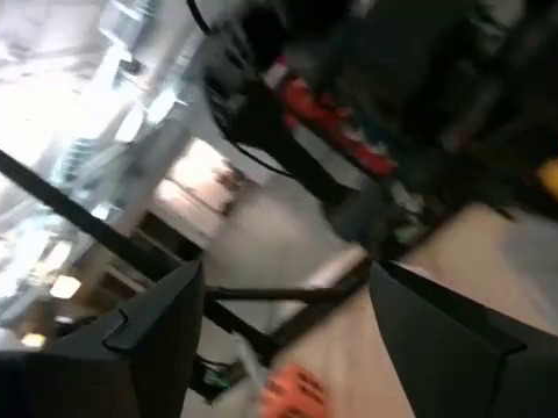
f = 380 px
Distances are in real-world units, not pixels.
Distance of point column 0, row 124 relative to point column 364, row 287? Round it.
around 341 centimetres
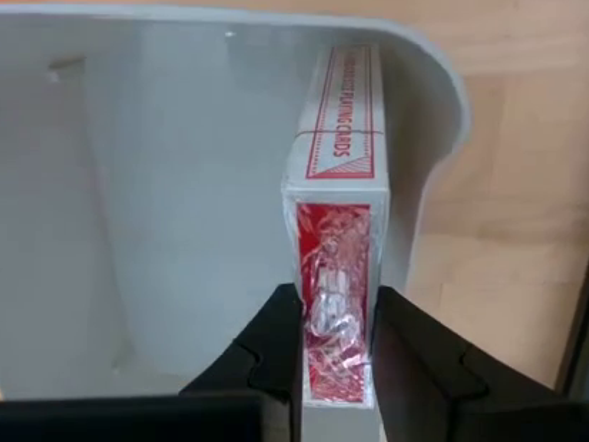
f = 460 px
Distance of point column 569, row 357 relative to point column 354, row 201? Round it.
around 20 centimetres
